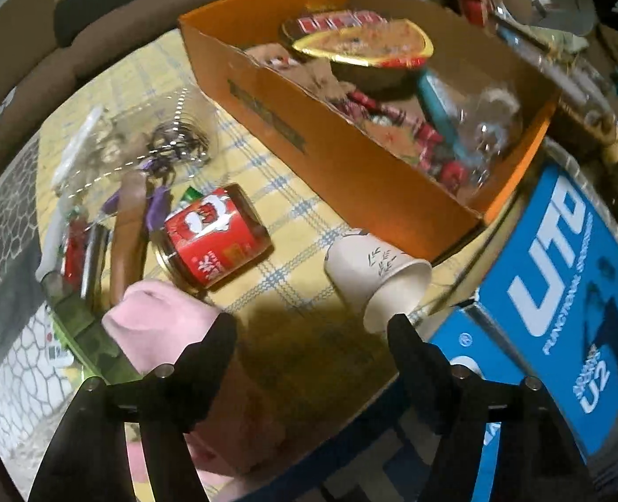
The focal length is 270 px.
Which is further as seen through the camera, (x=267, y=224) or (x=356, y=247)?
(x=267, y=224)

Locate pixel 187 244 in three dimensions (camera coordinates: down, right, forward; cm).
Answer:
(-0.3, -6.7, 13.8)

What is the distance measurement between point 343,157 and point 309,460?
5.68 inches

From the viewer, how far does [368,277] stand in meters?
0.132

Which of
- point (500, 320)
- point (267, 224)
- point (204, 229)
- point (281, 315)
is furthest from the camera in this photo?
point (267, 224)

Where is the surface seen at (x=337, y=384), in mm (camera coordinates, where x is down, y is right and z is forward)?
(82, 17, 151)

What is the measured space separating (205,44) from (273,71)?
10.0 centimetres

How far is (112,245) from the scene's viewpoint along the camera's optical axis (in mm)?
168

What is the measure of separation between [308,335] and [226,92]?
0.668 feet

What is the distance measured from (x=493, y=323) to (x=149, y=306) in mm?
180

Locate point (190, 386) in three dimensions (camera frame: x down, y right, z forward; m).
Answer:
(0.040, -0.035, 0.067)

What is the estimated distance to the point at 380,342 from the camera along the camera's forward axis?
0.160 m

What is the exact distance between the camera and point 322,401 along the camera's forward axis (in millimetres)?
148

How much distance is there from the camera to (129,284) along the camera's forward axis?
0.534ft

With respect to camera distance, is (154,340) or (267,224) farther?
(267,224)

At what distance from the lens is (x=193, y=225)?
5.55 inches

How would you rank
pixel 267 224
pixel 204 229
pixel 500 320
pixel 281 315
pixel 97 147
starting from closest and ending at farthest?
pixel 500 320 → pixel 204 229 → pixel 281 315 → pixel 267 224 → pixel 97 147

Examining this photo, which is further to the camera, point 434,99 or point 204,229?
point 434,99

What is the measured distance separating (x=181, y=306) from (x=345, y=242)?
0.098 m

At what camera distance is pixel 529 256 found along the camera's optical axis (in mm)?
119

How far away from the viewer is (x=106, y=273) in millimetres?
177

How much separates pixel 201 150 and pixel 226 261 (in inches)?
4.72

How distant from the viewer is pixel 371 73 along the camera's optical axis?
0.653 ft
